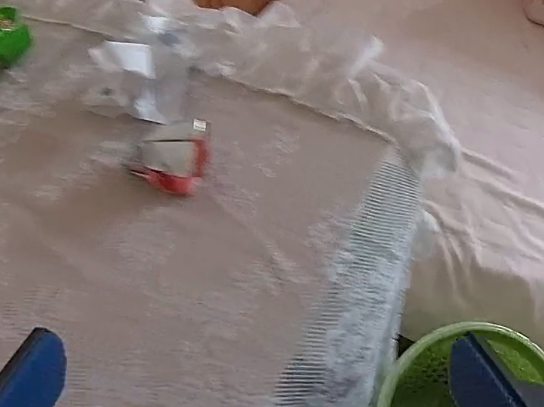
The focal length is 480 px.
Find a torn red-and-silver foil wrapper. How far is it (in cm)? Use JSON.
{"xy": [172, 158], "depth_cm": 27.9}
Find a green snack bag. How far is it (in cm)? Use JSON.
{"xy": [1, 37], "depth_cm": 35.3}
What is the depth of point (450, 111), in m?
0.808
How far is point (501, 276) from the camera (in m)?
0.608
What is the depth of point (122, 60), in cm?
27.9
